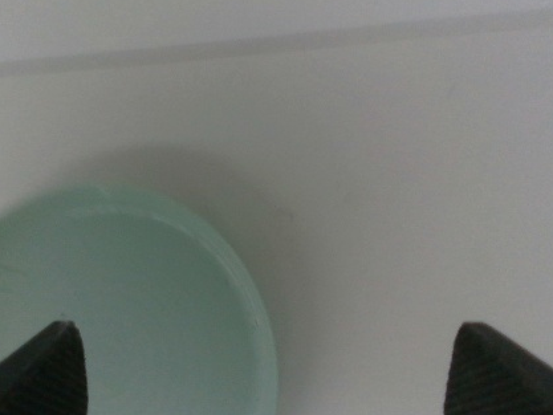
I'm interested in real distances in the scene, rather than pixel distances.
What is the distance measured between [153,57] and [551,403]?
29.5cm

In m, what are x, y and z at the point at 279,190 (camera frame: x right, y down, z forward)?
(0.001, -0.009, 0.314)

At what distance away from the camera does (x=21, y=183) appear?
33.7 centimetres

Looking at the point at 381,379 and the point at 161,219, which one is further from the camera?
the point at 161,219

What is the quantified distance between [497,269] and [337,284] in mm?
74

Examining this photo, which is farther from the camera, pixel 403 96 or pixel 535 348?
pixel 403 96

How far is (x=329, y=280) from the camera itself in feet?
0.991

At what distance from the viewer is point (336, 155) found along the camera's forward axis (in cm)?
31.3

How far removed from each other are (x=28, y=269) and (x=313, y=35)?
8.01 inches

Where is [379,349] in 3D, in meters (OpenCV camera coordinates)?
(0.049, 0.068, 0.293)

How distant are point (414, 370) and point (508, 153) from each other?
0.113m

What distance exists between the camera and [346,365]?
0.965ft

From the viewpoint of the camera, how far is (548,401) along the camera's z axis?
8.9 centimetres

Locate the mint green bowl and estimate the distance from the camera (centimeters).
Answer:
[101,322], 31.5 centimeters

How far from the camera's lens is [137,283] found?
31.6 centimetres

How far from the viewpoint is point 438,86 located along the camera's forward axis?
312 mm

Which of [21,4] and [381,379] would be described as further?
[21,4]

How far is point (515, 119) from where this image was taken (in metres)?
0.303
